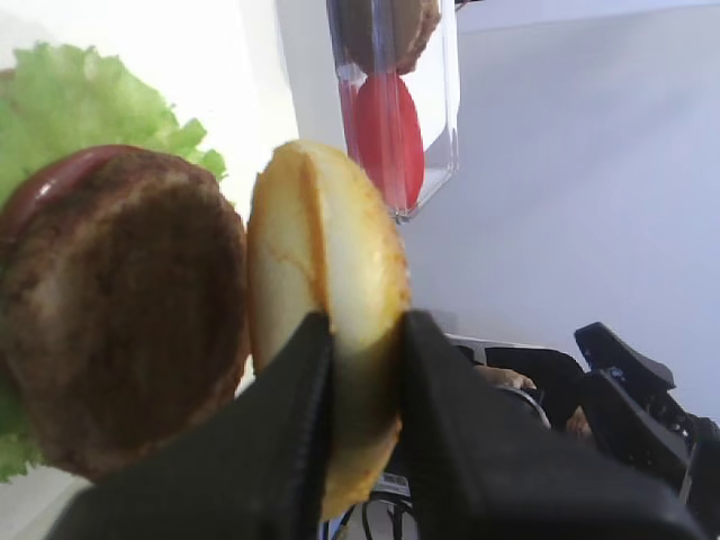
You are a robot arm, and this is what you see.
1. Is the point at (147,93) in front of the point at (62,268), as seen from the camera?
no
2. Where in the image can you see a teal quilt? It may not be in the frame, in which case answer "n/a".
n/a
